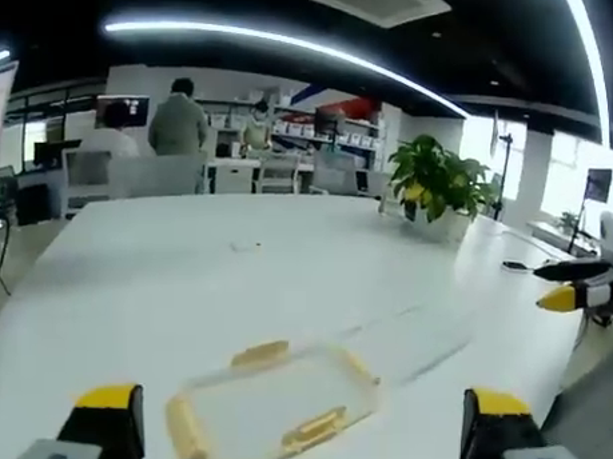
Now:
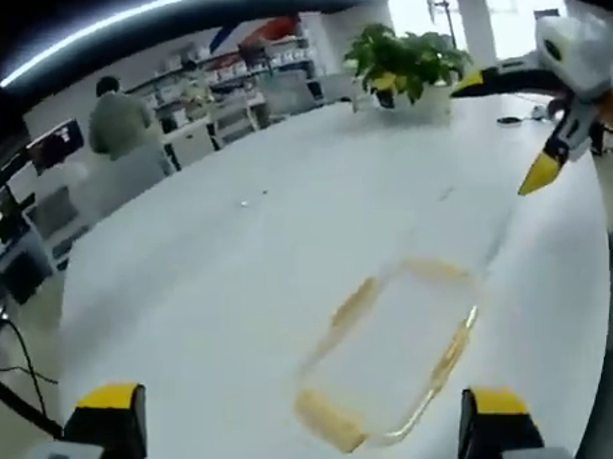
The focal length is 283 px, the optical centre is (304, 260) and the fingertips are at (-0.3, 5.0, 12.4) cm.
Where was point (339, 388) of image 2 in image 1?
[207, 412]
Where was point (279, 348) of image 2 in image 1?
[184, 361]
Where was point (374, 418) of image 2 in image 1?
[220, 449]
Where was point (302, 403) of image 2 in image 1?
[170, 406]
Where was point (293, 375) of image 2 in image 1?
[182, 386]
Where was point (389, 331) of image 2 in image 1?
[276, 392]
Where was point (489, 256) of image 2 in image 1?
[408, 378]
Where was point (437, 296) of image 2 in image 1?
[336, 386]
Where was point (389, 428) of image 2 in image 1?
out of view
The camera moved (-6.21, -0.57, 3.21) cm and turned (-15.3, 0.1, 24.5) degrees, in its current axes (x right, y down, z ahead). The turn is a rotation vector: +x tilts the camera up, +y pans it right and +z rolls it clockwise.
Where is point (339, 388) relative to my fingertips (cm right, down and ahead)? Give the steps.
In image 1: (207, 412)
Lens distortion: too large to triangulate
Depth by eye ≈ 21.2 cm
Right of the camera ≈ 2.9 cm
Down from the camera ≈ 10.5 cm
Offset = (right, down, depth) - fingertips = (2.9, 10.5, 21.2) - (-0.3, 5.0, 12.4) = (3.2, 5.5, 8.8) cm
Would the fingertips close on that exact spot? no
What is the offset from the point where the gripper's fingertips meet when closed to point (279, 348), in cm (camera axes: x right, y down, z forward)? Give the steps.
In image 1: (184, 361)
Lens distortion: too large to triangulate
Depth by eye ≈ 25.9 cm
Right of the camera ≈ -2.4 cm
Down from the camera ≈ 8.4 cm
Offset = (right, down, depth) - fingertips = (-2.4, 8.4, 25.9) - (-0.3, 5.0, 12.4) = (-2.1, 3.4, 13.5) cm
Would the fingertips close on that exact spot? no
